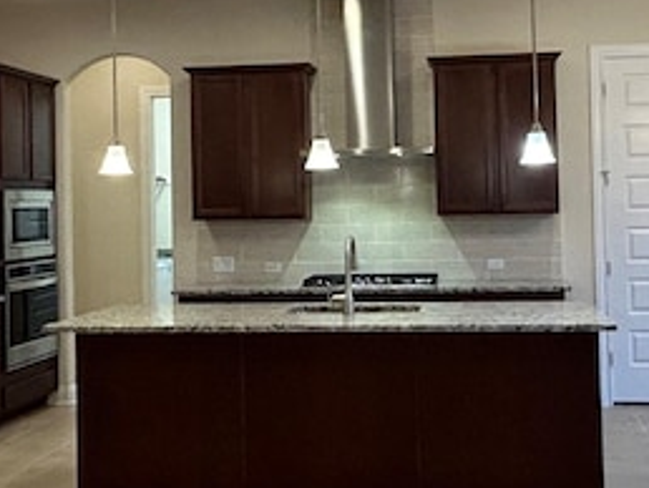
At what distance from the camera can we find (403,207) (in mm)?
6654

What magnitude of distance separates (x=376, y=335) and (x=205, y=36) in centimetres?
323

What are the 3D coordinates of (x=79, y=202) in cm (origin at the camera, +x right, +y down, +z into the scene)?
(-206, -36, 824)

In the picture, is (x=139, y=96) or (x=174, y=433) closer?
(x=174, y=433)

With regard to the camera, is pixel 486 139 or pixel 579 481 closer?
pixel 579 481

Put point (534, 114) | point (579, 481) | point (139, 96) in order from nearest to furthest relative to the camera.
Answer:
point (579, 481) < point (534, 114) < point (139, 96)

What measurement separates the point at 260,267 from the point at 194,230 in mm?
545

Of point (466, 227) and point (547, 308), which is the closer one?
point (547, 308)

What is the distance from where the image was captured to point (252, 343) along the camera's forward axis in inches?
182

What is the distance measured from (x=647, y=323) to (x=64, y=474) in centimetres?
380

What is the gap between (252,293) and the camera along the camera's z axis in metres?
6.34

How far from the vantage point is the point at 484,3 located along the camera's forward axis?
21.3 feet

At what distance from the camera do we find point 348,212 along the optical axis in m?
6.74

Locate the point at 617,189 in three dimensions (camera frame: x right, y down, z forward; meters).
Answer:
(1.98, -0.37, 6.45)

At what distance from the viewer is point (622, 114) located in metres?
6.41

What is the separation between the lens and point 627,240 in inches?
254

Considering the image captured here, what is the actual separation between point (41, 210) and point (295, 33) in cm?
217

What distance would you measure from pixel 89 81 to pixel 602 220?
176 inches

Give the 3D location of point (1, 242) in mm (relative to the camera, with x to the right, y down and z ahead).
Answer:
(-2097, -20, 6381)

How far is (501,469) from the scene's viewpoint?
14.6 feet

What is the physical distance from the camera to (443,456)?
14.7ft

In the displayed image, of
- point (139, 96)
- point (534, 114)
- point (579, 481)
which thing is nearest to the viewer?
point (579, 481)

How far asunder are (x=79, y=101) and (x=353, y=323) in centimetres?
490
